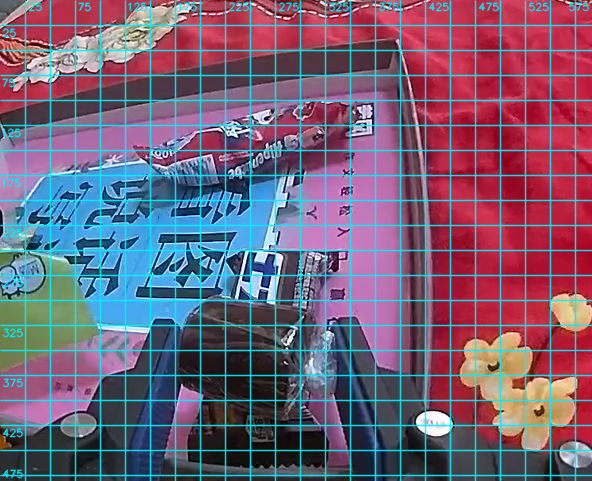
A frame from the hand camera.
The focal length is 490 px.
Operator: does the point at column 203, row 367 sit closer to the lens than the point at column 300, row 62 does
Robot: yep
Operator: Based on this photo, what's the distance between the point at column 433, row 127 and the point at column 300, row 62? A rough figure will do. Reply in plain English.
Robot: The actual distance between the point at column 433, row 127 and the point at column 300, row 62 is close to 0.09 metres.
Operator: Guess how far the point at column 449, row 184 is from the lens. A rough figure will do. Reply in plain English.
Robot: Measured from the camera, the point at column 449, row 184 is 0.20 metres away.
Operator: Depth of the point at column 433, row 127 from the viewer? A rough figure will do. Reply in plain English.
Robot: The estimated depth of the point at column 433, row 127 from the camera is 0.23 metres.
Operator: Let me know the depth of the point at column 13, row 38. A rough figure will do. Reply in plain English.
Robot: From the lens, the point at column 13, row 38 is about 0.53 metres away.
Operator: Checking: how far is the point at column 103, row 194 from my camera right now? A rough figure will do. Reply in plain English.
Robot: The distance from the camera to the point at column 103, row 194 is 0.25 metres.
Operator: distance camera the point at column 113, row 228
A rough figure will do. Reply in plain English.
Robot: Relative to the camera, the point at column 113, row 228 sits at a depth of 0.23 metres.
